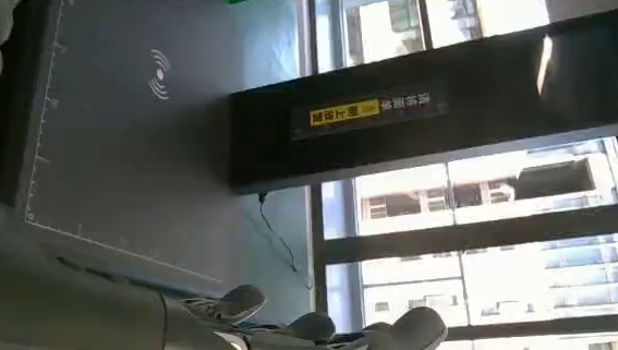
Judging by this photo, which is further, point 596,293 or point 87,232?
point 596,293

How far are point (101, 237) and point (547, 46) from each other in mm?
522

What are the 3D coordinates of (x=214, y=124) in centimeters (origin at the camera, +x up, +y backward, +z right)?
(6.6, -63.6, -12.6)

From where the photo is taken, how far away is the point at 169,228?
19.19 inches

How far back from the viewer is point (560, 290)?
2.639 meters

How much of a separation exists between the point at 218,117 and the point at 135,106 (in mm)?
190

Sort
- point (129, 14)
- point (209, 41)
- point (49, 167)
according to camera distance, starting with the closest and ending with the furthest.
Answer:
point (49, 167), point (129, 14), point (209, 41)

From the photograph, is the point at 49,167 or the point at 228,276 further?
the point at 228,276

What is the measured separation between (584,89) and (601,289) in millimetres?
2516

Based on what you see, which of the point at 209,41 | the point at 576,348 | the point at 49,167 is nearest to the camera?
the point at 49,167

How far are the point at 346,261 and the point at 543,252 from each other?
1.263m

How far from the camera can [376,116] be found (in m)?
0.598

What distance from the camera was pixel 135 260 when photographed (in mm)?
424

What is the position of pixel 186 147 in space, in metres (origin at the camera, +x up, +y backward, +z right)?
(0.031, -0.551, -0.141)

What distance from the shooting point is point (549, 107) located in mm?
532

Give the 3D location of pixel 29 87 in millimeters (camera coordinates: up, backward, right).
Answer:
(63, -351, -204)

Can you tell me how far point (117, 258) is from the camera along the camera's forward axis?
400mm

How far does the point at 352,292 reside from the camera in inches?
133.39

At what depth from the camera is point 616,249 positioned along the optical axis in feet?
8.475

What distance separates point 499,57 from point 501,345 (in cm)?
256.0

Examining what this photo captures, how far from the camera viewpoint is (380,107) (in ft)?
1.970

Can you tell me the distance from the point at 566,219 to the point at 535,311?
55.9cm

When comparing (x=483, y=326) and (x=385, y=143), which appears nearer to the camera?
(x=385, y=143)
